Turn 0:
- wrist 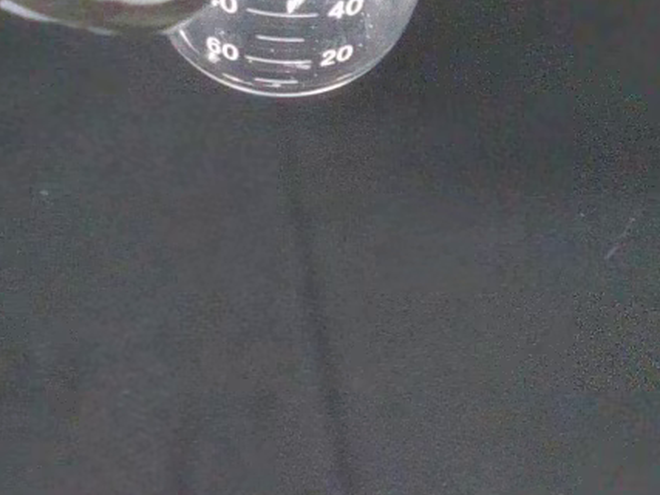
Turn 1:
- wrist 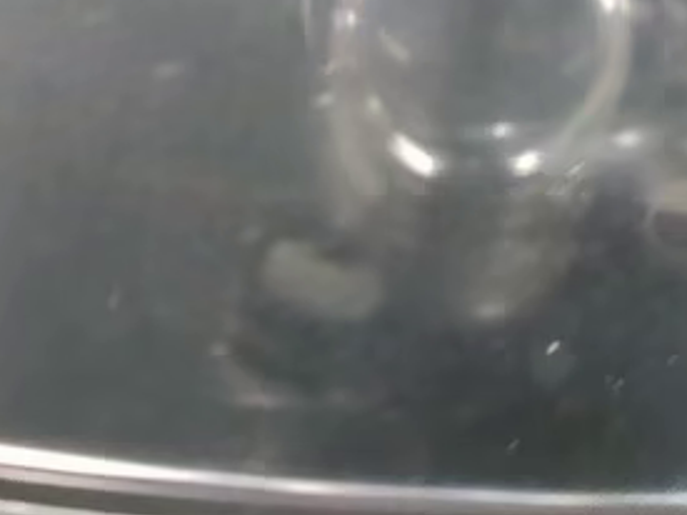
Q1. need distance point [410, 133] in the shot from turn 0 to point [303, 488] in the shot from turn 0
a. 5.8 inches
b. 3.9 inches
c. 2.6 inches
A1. a

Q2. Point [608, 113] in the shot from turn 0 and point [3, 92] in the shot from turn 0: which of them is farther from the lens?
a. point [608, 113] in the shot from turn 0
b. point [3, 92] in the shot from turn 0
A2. a

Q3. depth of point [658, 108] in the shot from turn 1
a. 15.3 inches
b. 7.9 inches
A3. b

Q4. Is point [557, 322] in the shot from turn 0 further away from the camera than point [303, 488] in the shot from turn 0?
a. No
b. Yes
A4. b

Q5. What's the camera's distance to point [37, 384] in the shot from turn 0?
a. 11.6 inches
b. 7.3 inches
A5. a

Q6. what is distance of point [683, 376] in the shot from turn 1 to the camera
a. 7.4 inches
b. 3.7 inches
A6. a

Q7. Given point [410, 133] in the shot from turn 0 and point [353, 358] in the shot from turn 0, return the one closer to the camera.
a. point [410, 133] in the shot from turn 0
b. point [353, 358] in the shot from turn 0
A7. b

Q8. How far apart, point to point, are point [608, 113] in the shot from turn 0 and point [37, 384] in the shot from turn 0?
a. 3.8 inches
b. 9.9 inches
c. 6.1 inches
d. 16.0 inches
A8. b

